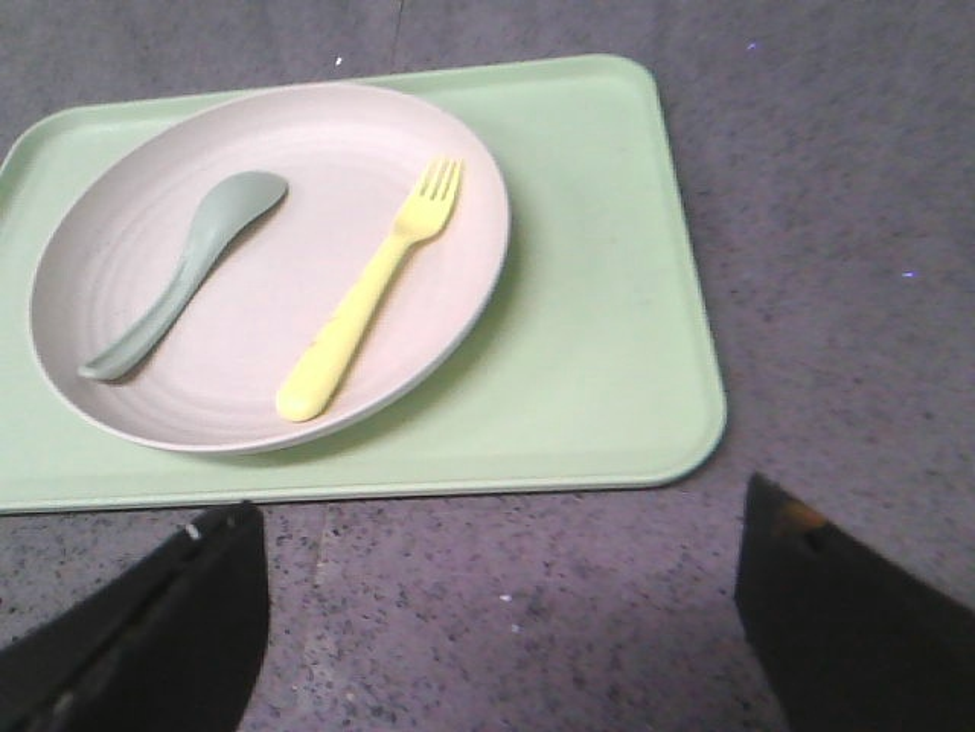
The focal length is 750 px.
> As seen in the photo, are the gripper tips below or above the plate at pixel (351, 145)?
below
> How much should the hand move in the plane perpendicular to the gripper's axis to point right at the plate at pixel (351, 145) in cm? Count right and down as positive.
(-7.9, -3.0)
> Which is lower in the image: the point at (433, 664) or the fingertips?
the point at (433, 664)
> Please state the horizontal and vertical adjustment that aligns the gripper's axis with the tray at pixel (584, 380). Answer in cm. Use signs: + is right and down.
(3.8, 5.3)
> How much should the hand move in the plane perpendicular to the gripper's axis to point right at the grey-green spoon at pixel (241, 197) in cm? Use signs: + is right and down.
(-12.9, -0.8)
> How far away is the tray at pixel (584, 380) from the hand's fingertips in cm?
20.4
